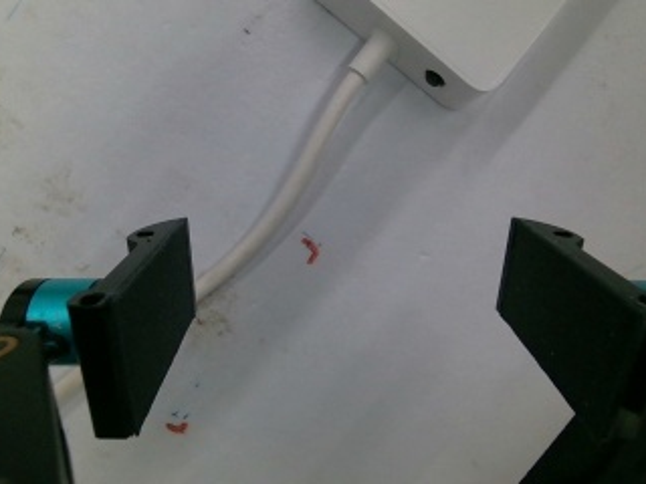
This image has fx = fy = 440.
### What is the distance between the camera and the surface at x=515, y=160? No need to be exact.
That's 19cm.

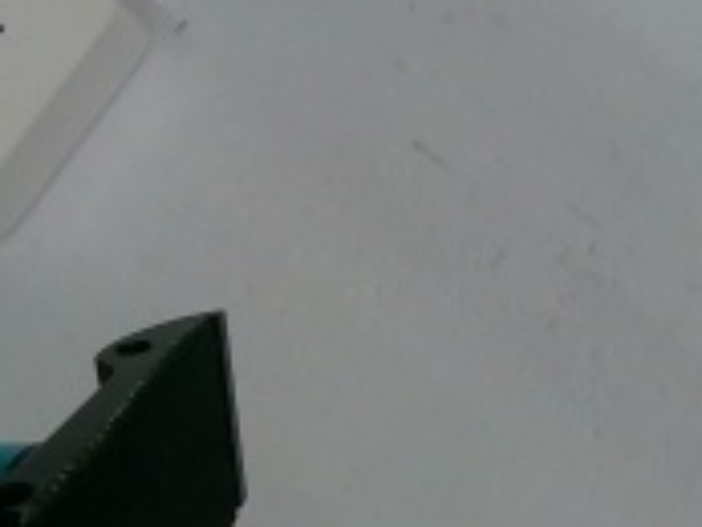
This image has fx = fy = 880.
### What is the distance between the camera and the surface at x=428, y=508? No need to be exact.
That's 27cm.

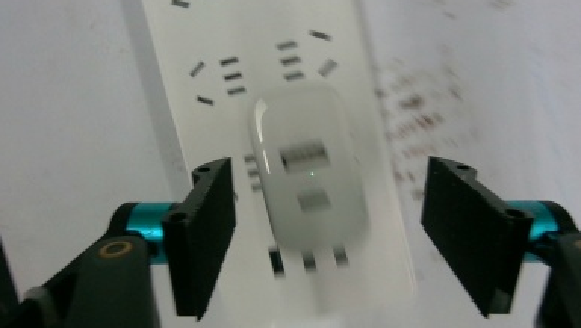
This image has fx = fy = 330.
### What is the distance between the camera and the surface at x=58, y=82? No need to be exact.
That's 17cm.

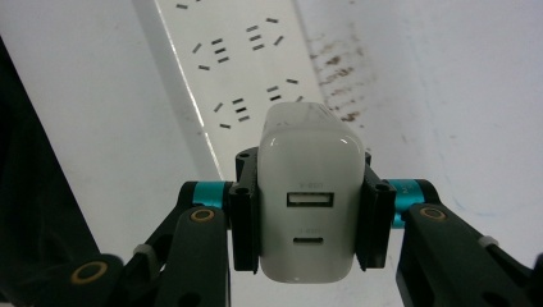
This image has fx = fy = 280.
### What is the distance between the camera and the surface at x=430, y=55? No need to be exact.
That's 21cm.

